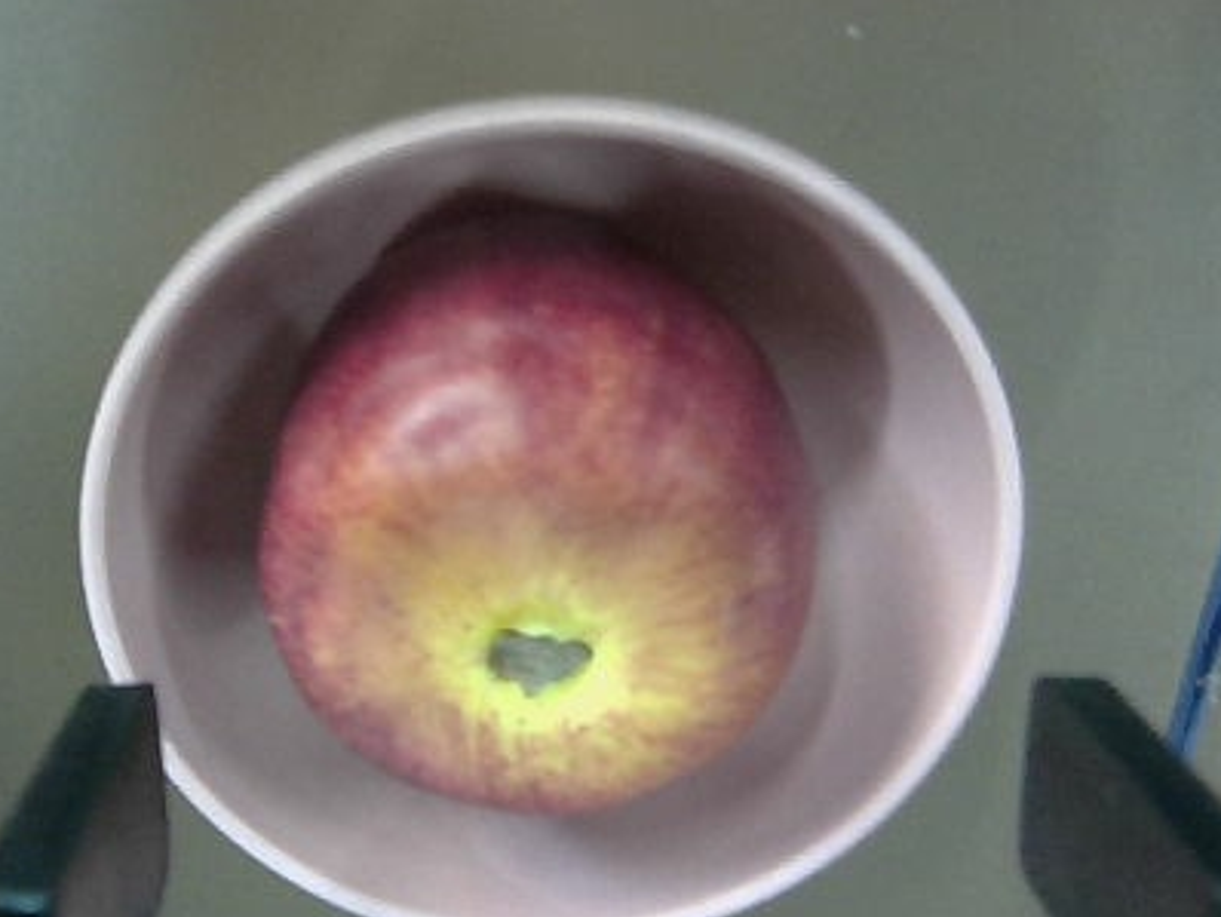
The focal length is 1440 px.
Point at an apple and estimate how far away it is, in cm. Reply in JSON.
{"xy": [538, 538], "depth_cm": 16.5}
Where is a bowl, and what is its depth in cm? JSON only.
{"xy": [872, 345], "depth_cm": 20.9}
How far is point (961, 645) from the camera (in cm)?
19.8
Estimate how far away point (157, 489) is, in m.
0.20
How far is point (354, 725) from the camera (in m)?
0.18
